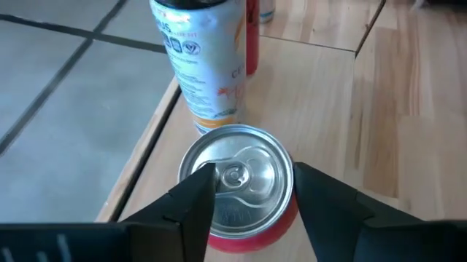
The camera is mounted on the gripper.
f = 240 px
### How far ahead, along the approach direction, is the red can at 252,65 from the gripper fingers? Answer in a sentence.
Along the gripper's pointing direction, the red can at 252,65 lies ahead of the fingertips by 19.5 cm.

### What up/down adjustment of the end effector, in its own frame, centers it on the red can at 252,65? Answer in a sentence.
For the arm to point straight at the red can at 252,65, its up/down shift in the end effector's frame is 3.6 cm up.

